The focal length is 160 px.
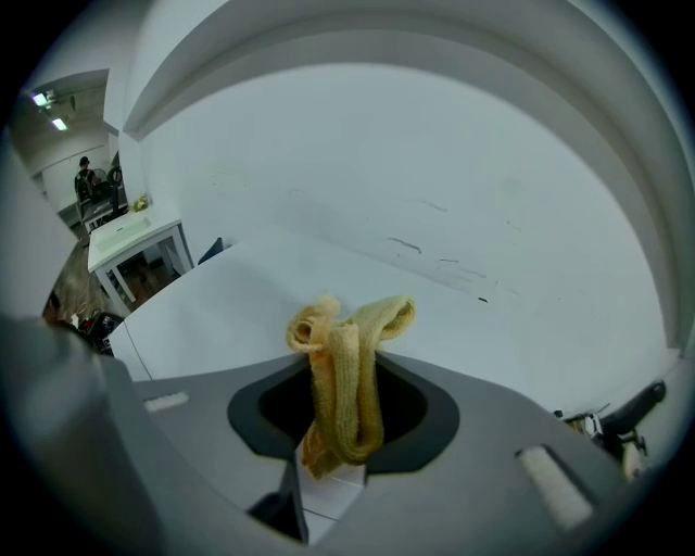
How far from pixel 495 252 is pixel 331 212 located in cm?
37.8

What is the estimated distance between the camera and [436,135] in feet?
0.724

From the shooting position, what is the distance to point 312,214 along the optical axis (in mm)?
394

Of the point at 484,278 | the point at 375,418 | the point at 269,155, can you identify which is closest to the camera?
the point at 375,418

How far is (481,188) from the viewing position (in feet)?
0.768

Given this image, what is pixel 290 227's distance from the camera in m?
0.438

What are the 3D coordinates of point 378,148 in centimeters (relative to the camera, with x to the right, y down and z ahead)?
(6.2, -24.3, 27.0)

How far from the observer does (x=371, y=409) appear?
82 mm

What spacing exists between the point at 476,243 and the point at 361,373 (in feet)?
1.142

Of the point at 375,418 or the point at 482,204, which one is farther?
the point at 482,204

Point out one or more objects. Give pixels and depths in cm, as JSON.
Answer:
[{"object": "yellow cloth", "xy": [344, 380], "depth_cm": 8.3}]

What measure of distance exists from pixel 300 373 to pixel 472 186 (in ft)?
1.229

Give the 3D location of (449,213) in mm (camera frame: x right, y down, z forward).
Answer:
(202, -119, 282)

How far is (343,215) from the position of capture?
14.44 inches

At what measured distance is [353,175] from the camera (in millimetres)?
314

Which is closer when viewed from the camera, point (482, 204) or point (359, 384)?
point (359, 384)

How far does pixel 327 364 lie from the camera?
0.284 feet

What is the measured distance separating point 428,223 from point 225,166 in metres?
0.633
